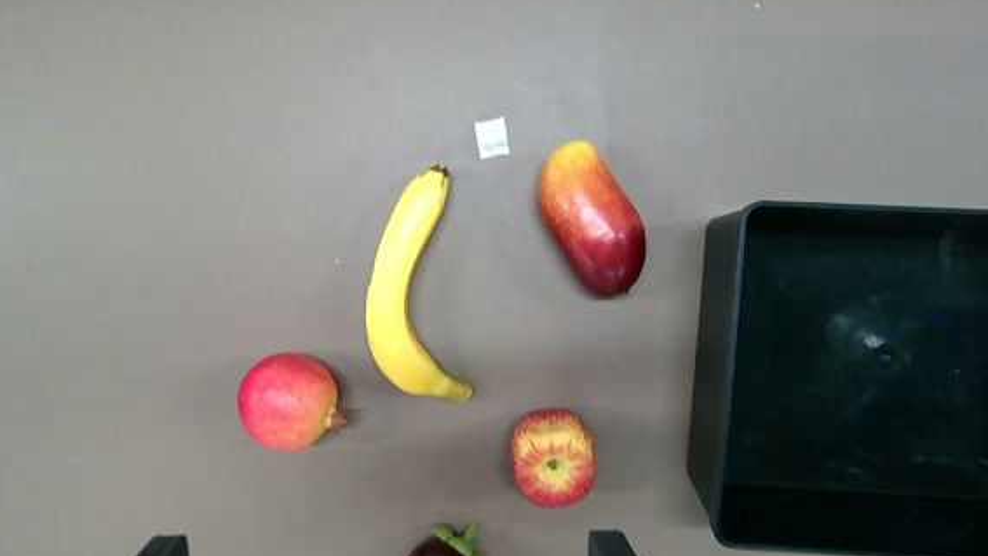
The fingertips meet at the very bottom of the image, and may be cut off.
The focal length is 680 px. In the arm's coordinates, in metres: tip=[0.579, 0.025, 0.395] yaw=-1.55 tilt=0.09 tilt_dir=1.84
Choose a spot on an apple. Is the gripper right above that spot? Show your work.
Apple: at (553, 441)
Going straight down, the gripper lands at: (465, 314)
Offset right in the picture ≈ 0.067 m
Offset up in the picture ≈ -0.087 m
Picture right, in the arm's axes = (cos(yaw), sin(yaw)) = (cos(-1.55), sin(-1.55)) = (0.021, -1.000)
Picture up, in the arm's axes = (-sin(yaw), cos(yaw)) = (1.000, 0.021)
Move = offset right · picture right + offset up · picture up = 0.067 · (0.021, -1.000) + (-0.087) · (1.000, 0.021) = (-0.086, -0.069) m
New position = tip + move = (0.579, 0.025) + (-0.086, -0.069) = (0.493, -0.044) m
Distance to move = √((-0.086)² + (-0.069)²) = 0.110 m
Lined up (within 0.02 m)? 0.110 ≥ 0.02, so no
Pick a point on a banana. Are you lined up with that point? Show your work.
Banana: at (401, 356)
Going straight down, the gripper lands at: (465, 314)
Offset right in the picture ≈ -0.049 m
Offset up in the picture ≈ -0.028 m
Picture right, in the arm's axes = (cos(yaw), sin(yaw)) = (cos(-1.55), sin(-1.55)) = (0.021, -1.000)
Picture up, in the arm's axes = (-sin(yaw), cos(yaw)) = (1.000, 0.021)
Move = offset right · picture right + offset up · picture up = -0.049 · (0.021, -1.000) + (-0.028) · (1.000, 0.021) = (-0.029, 0.048) m
New position = tip + move = (0.579, 0.025) + (-0.029, 0.048) = (0.550, 0.073) m
Distance to move = √((-0.029)² + 0.048²) = 0.056 m
Lined up (within 0.02 m)? 0.056 ≥ 0.02, so no
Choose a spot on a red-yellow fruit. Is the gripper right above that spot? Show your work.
Red-yellow fruit: at (591, 216)
Going straight down, the gripper lands at: (465, 314)
Offset right in the picture ≈ 0.097 m
Offset up in the picture ≈ 0.079 m
Picture right, in the arm's axes = (cos(yaw), sin(yaw)) = (cos(-1.55), sin(-1.55)) = (0.021, -1.000)
Picture up, in the arm's axes = (-sin(yaw), cos(yaw)) = (1.000, 0.021)
Move = offset right · picture right + offset up · picture up = 0.097 · (0.021, -1.000) + 0.079 · (1.000, 0.021) = (0.081, -0.095) m
New position = tip + move = (0.579, 0.025) + (0.081, -0.095) = (0.660, -0.070) m
Distance to move = √(0.081² + (-0.095)²) = 0.125 m
Lined up (within 0.02 m)? 0.125 ≥ 0.02, so no
